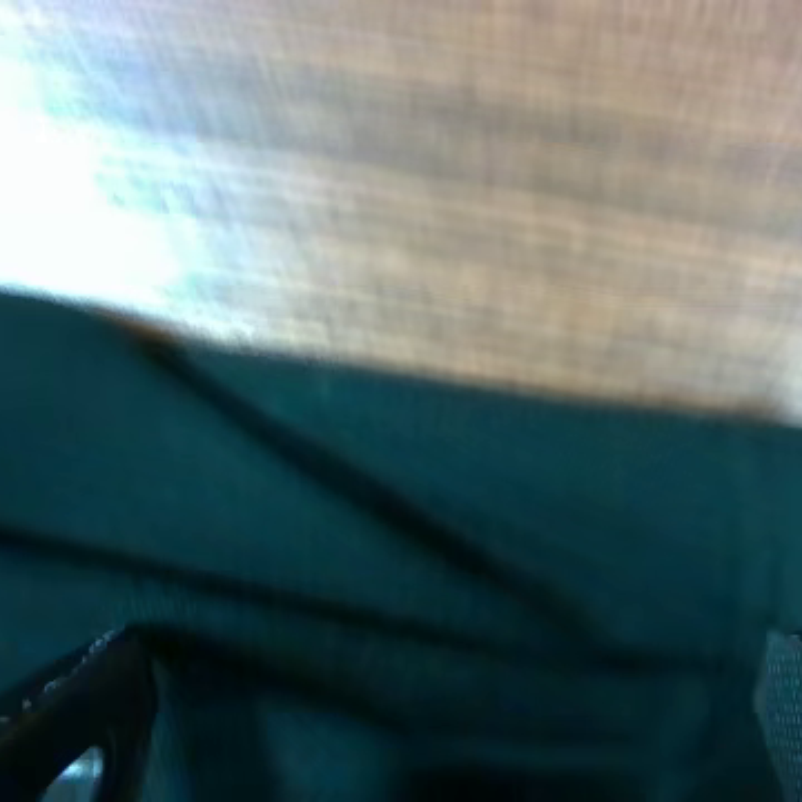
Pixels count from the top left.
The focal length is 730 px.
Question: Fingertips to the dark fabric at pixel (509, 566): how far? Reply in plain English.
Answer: The dark fabric at pixel (509, 566) lies roughly 2.2 centimeters from the fingertips.

